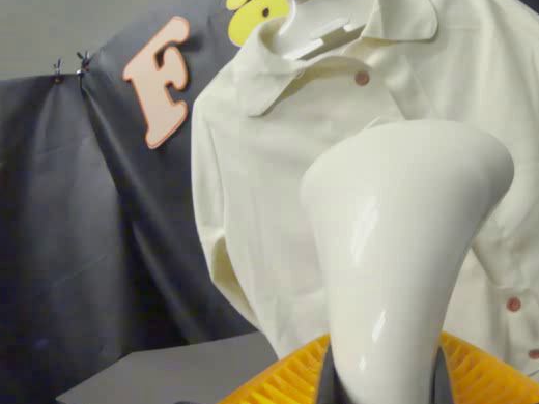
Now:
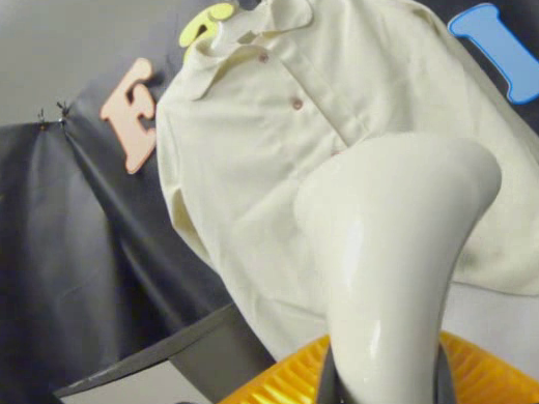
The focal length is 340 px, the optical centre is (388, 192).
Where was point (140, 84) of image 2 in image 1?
[173, 46]
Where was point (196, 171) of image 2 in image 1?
[249, 223]
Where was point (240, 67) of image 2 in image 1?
[325, 83]
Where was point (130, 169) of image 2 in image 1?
[150, 142]
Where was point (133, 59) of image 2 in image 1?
[168, 16]
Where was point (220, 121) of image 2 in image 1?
[286, 159]
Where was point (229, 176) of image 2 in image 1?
[298, 243]
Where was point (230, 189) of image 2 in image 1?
[298, 260]
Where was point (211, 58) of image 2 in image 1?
[280, 56]
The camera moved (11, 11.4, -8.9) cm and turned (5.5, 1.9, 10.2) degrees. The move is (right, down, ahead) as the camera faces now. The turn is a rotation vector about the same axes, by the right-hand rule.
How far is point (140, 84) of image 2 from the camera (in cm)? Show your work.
In image 1: (173, 46)
Lens distortion: too large to triangulate
Depth by eye ≈ 74.9 cm
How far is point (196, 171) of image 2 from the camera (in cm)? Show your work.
In image 1: (249, 223)
Lens distortion: too large to triangulate
Depth by eye ≈ 37.4 cm
